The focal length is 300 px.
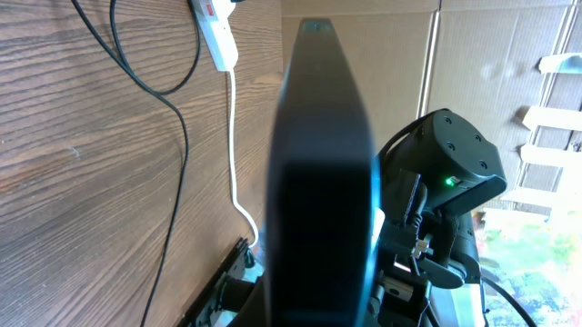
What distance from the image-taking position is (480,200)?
0.736 feet

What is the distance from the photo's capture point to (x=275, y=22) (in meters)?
0.868

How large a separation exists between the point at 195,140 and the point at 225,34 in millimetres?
201

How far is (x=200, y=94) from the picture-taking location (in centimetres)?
52.9

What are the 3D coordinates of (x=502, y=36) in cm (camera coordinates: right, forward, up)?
(58.1, 80.7, 35.2)

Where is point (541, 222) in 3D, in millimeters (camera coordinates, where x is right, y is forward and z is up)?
(819, 959, -193)

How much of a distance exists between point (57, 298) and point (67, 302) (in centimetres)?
1.5

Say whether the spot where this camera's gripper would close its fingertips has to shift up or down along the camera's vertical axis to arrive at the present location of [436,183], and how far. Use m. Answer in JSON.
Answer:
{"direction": "up", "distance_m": 0.020}

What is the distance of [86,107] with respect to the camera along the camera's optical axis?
0.323m

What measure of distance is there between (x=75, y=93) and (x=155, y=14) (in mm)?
172

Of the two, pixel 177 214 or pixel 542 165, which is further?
pixel 542 165

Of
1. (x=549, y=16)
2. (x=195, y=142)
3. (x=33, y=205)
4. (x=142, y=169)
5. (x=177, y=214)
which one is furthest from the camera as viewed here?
(x=549, y=16)

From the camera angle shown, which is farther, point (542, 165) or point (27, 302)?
point (542, 165)

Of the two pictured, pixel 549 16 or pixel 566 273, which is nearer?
pixel 549 16

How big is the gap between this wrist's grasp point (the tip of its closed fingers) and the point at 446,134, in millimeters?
164

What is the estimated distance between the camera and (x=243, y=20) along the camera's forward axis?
66.2 centimetres

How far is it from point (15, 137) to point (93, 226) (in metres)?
0.128

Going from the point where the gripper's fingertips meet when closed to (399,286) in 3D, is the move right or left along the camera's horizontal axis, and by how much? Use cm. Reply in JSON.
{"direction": "right", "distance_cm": 7.0}

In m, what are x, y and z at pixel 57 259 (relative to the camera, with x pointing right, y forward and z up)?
(-0.244, 0.305, -0.099)

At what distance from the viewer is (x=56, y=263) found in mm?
304

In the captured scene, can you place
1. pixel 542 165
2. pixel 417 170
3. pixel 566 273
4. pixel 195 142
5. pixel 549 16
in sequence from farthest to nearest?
pixel 566 273 > pixel 542 165 > pixel 549 16 > pixel 195 142 > pixel 417 170

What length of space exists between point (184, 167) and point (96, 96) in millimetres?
190

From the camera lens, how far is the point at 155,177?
1.429 ft

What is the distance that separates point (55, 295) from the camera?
12.08 inches

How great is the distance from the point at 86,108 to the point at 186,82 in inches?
7.43

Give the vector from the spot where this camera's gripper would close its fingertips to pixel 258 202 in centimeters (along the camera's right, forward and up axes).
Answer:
(-9.3, 75.1, -7.5)

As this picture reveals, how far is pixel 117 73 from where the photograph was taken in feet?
1.169
